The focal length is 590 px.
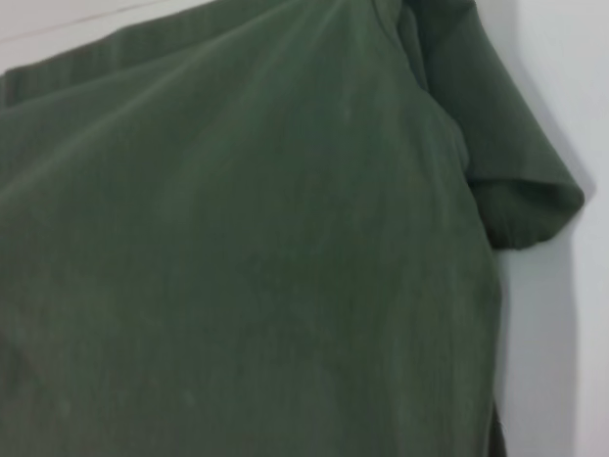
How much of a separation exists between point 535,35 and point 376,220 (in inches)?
3.96

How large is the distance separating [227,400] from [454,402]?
0.088 meters

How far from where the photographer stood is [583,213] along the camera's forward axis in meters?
0.208

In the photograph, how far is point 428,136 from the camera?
0.212m

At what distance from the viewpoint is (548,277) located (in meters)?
0.205

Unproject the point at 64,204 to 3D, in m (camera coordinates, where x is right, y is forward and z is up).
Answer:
(-0.124, 0.311, 0.013)

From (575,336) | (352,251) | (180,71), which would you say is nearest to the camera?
(575,336)

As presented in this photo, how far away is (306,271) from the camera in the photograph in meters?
0.234

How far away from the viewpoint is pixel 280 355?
229 millimetres

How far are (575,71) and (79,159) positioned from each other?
241mm

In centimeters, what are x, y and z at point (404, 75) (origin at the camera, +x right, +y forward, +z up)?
(3.6, 21.6, 5.6)

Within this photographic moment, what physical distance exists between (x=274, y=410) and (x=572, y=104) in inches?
6.29

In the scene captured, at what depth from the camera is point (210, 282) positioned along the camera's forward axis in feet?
0.845

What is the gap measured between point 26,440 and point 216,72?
19.0cm

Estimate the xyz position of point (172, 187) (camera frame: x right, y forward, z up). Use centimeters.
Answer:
(-6.3, 28.5, 2.0)

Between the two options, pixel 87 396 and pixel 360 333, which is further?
pixel 87 396

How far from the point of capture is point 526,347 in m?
0.200

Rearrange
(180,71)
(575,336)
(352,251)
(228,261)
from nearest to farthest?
(575,336), (352,251), (228,261), (180,71)

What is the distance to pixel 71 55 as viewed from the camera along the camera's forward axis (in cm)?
35.2

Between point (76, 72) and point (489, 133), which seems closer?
point (489, 133)

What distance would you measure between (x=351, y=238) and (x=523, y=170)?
65mm

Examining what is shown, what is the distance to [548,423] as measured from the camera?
0.190m

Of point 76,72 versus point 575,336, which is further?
point 76,72
